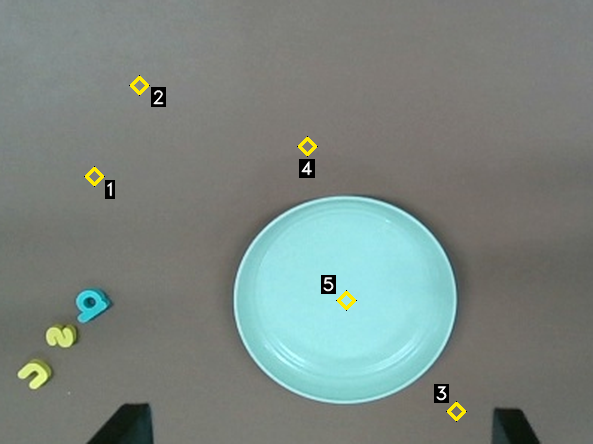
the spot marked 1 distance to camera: 530 mm
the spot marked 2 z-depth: 505 mm
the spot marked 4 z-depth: 504 mm
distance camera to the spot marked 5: 533 mm
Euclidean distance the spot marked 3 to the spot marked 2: 423 mm
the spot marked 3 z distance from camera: 557 mm
